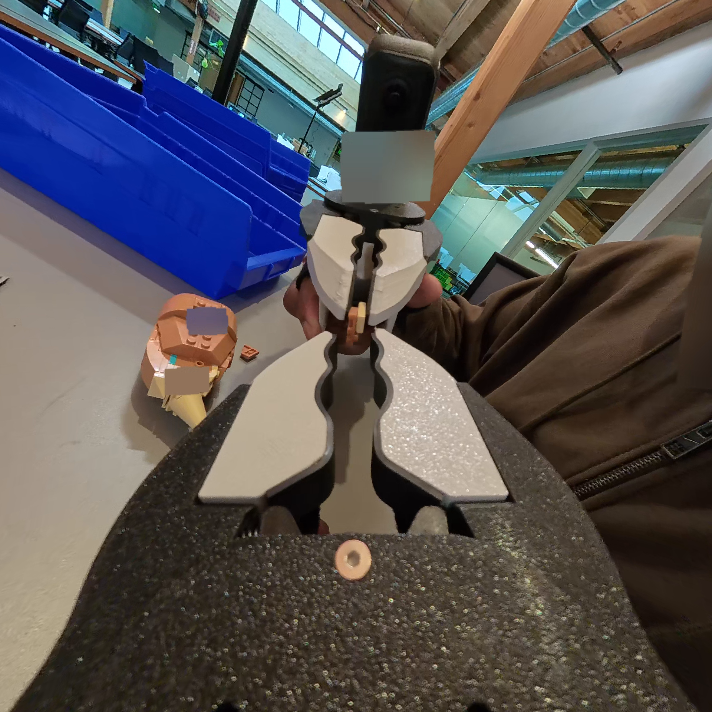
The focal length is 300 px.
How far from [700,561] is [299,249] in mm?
465

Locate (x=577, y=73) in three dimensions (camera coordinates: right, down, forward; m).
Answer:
(2.291, -2.918, 3.083)

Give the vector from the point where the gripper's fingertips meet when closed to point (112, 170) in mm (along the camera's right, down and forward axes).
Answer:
(-208, -151, 113)

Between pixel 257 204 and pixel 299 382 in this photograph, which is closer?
pixel 299 382

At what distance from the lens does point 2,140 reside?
26.4 centimetres

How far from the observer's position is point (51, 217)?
0.863 ft

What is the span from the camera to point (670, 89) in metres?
2.061

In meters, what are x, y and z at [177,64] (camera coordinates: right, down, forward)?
(-2.794, -4.549, 4.665)

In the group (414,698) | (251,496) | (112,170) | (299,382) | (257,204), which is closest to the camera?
(414,698)

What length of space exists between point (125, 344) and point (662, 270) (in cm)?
42.9

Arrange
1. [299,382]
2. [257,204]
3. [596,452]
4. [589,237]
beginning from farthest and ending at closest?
1. [589,237]
2. [257,204]
3. [596,452]
4. [299,382]

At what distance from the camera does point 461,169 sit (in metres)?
1.556

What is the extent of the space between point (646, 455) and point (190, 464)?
25.8 cm

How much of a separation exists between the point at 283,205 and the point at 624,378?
444mm

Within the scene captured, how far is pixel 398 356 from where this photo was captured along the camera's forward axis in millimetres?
107

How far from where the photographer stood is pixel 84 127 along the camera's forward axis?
24.3cm

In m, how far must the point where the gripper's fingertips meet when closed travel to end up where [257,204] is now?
0.390

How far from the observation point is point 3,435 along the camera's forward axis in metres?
0.128

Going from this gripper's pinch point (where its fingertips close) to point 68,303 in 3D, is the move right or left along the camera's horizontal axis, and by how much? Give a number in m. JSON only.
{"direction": "left", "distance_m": 0.193}

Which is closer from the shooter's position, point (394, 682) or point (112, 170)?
point (394, 682)

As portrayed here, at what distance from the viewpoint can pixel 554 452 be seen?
23.9 cm

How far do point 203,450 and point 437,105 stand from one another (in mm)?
5663

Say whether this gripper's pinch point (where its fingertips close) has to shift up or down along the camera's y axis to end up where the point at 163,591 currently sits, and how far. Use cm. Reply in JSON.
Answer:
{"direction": "down", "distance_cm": 4.6}

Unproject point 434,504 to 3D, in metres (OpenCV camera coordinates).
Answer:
(0.017, 0.032, 0.064)

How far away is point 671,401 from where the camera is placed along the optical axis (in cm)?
20.1

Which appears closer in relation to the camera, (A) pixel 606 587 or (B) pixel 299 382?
(A) pixel 606 587

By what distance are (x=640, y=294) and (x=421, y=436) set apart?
30.6 cm
